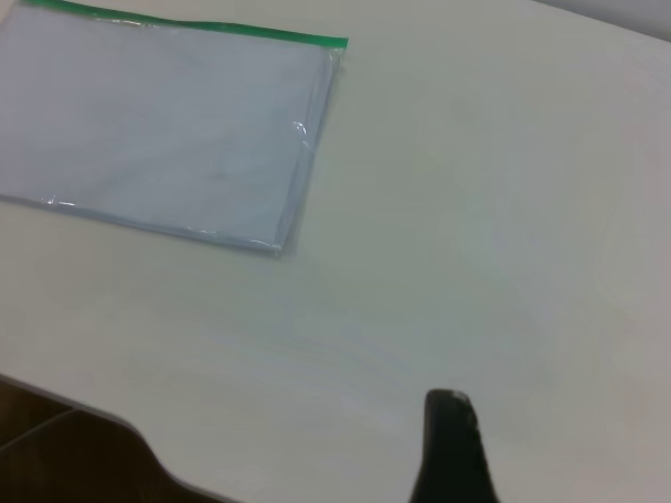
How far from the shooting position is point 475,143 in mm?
585

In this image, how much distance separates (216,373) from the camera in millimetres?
471

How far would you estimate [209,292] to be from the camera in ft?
1.648

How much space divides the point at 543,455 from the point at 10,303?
38.7 centimetres

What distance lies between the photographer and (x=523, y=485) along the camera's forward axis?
1.461 ft

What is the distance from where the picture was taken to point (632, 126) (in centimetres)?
60.5

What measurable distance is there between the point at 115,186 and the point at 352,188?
193 millimetres

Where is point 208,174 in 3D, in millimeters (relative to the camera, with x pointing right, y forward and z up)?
(-106, 558, 64)

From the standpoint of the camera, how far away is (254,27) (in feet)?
2.117

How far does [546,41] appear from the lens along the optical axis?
65.2cm

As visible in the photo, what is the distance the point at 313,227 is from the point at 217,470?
19.8 centimetres

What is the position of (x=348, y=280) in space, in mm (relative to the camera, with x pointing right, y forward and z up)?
(10, 514, -23)

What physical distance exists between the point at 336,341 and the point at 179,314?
0.116 m

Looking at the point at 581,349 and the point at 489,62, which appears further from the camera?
the point at 489,62

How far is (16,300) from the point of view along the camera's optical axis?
48.6 centimetres

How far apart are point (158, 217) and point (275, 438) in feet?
0.656

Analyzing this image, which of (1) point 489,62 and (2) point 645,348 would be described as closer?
(2) point 645,348

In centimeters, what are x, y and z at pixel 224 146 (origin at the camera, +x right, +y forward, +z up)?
(-9.5, 57.5, 9.0)

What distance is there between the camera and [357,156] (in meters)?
0.572

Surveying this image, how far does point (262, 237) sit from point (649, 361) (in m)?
0.303

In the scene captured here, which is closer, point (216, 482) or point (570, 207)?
point (216, 482)
